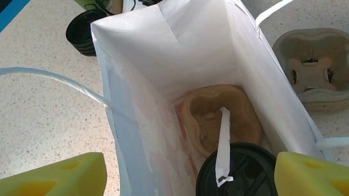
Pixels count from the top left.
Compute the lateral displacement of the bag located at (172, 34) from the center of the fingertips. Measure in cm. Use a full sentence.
With respect to the gripper tips, the lateral displacement of the bag located at (172, 34) is 1.4 cm left.
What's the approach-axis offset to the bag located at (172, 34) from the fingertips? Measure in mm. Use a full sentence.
The gripper's remaining advance to be level with the bag located at (172, 34) is 153 mm.
